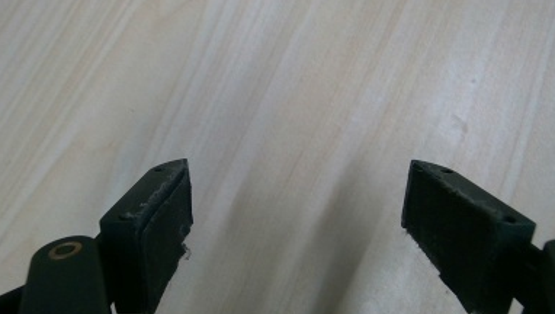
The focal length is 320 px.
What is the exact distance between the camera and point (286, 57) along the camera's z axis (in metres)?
0.14

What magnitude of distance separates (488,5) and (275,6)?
0.311 ft

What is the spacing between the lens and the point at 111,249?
0.07 meters

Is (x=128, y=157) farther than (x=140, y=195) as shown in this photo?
Yes

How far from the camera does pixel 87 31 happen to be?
0.482 ft

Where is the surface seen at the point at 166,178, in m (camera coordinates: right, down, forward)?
(-0.029, 0.006, 0.082)

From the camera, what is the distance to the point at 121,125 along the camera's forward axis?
138 mm

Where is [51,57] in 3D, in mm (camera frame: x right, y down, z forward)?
(-106, -47, 145)

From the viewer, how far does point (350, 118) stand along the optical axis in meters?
0.14

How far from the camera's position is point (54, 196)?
0.13 meters

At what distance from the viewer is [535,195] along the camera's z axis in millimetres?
127

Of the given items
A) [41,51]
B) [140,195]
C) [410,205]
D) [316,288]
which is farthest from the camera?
[41,51]

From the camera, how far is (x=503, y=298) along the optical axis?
70mm

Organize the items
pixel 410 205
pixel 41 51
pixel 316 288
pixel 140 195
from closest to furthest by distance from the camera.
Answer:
pixel 140 195, pixel 410 205, pixel 316 288, pixel 41 51

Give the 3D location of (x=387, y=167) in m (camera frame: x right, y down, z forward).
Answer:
(0.045, 0.005, 0.131)

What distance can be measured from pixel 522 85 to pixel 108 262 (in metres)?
0.17

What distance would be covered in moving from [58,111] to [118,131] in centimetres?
3.1

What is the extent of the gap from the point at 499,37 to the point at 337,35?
70 millimetres

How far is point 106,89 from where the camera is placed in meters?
0.14

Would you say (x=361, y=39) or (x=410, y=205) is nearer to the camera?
(x=410, y=205)

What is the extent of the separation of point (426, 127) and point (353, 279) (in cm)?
7.0

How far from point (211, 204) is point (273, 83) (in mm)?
59

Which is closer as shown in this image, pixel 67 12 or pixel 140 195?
pixel 140 195
